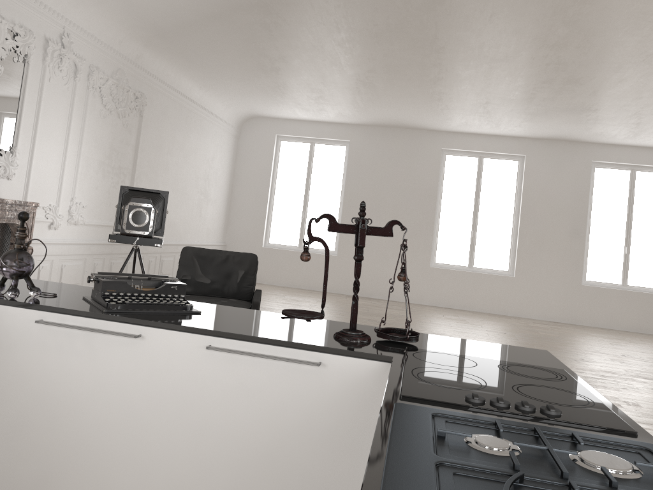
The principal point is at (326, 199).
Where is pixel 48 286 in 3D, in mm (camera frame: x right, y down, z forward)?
(-1180, 369, 2395)

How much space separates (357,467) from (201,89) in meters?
9.58

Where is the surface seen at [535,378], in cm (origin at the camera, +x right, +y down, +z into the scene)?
(61, 51, 163)

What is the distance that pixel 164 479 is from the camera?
1822 millimetres

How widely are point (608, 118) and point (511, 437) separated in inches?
396

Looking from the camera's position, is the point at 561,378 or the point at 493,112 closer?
the point at 561,378

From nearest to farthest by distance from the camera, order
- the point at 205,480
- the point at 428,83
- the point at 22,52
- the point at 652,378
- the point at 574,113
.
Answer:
the point at 205,480 → the point at 22,52 → the point at 652,378 → the point at 428,83 → the point at 574,113

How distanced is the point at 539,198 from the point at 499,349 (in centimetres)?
1069

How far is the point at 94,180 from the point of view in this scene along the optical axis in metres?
7.67

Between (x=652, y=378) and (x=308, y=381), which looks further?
(x=652, y=378)

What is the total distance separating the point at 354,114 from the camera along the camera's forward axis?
11757mm

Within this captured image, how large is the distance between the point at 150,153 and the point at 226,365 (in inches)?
309

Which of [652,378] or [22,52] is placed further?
[652,378]

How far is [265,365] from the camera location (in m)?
1.80

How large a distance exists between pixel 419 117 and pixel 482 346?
31.4 ft

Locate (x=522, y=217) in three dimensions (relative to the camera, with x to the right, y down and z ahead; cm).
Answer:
(419, 38, 1204)

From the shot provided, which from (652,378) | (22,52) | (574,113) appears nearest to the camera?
(22,52)

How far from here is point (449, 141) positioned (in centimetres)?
1243

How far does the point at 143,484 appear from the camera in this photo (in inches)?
72.1

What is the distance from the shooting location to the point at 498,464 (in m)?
0.93

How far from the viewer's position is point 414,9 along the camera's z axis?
6.22 meters

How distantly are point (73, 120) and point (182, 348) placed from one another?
20.0 ft

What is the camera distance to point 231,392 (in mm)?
1809
